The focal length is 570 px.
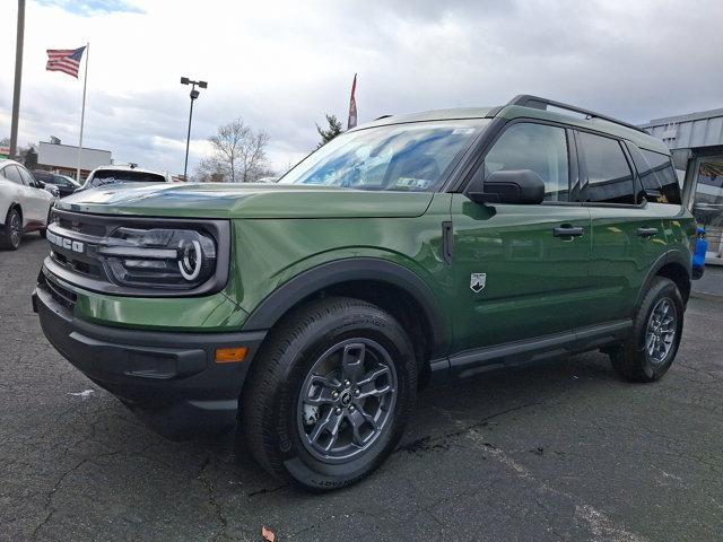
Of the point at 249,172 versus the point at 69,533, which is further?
the point at 249,172

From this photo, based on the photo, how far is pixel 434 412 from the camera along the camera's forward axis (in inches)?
144

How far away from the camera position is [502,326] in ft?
10.4

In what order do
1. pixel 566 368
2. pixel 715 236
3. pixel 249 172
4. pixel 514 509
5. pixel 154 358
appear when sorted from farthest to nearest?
pixel 249 172 > pixel 715 236 > pixel 566 368 > pixel 514 509 > pixel 154 358

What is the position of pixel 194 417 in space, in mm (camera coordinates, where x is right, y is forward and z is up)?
(-651, 2229, -571)

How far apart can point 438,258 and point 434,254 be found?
1.3 inches

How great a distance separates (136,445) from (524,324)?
221 cm

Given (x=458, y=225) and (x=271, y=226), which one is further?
(x=458, y=225)

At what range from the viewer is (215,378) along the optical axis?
2.19 m

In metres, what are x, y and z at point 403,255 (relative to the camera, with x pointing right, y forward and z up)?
(0.20, 2.67, 0.07)

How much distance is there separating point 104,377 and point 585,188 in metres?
3.09

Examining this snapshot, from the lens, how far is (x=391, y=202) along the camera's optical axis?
8.87 ft

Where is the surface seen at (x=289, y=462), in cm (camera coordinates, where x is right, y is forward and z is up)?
(-30, 242, -81)

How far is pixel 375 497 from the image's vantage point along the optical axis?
258cm

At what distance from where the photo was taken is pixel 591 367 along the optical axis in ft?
16.5

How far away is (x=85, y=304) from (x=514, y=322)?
86.5 inches

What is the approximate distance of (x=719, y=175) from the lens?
14.5m

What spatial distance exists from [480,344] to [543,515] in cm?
92

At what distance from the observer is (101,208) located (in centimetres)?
236

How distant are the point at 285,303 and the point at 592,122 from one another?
113 inches

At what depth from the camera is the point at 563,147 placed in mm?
3684

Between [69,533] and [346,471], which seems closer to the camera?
[69,533]

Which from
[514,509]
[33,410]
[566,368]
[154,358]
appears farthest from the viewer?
[566,368]
